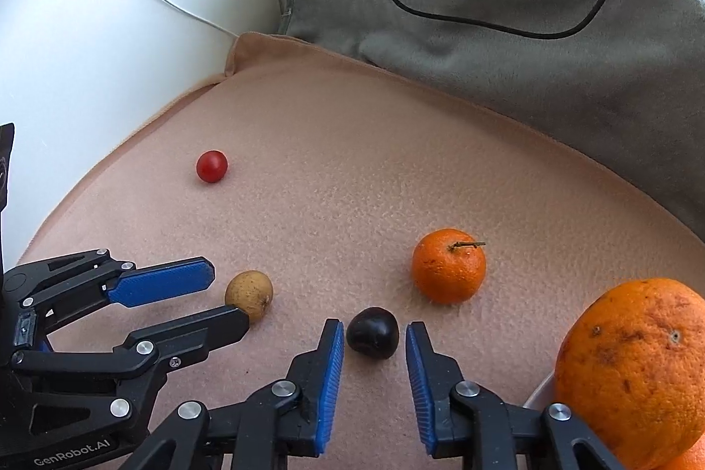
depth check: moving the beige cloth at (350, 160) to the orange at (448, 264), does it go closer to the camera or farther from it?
Closer.

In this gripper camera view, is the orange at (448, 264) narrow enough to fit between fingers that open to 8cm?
Yes.

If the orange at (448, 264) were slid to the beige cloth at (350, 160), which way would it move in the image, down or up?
Up.

